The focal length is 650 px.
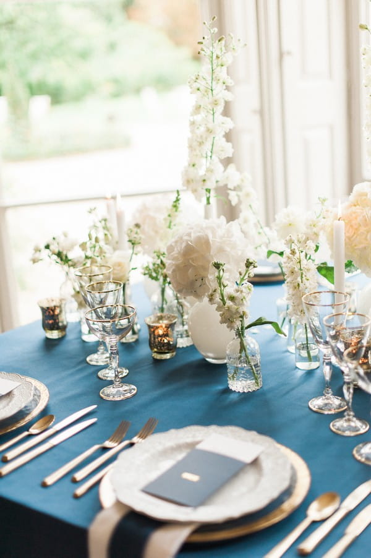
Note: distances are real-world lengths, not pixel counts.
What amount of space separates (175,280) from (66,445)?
40 cm

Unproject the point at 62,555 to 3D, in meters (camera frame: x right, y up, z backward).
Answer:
(-0.18, -0.39, -0.93)

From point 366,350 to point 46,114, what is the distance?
9.03 meters

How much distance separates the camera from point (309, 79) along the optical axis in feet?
11.2

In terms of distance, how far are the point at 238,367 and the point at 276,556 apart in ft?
1.70

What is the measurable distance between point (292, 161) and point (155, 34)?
280 inches

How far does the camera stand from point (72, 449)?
111 cm

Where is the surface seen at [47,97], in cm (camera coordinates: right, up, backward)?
(-200, 264, -948)

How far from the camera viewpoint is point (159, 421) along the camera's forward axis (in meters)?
1.18

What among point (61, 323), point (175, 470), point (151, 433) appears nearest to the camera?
point (175, 470)

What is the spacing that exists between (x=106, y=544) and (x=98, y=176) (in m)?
9.35

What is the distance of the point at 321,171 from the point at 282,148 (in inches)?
10.3

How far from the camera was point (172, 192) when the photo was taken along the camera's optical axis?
3609 mm

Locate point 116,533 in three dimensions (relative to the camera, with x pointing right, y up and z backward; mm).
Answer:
(-92, -341, -872)

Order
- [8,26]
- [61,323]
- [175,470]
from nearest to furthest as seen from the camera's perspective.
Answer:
[175,470] → [61,323] → [8,26]

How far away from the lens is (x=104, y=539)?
0.87 m

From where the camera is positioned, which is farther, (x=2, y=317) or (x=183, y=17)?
(x=183, y=17)

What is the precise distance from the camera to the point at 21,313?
22.2 feet

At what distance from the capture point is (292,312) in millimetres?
1324

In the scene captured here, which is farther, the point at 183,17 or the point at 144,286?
the point at 183,17

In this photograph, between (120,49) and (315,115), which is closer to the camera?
(315,115)

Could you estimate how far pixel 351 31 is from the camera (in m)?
3.41

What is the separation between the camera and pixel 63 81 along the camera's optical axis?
947cm
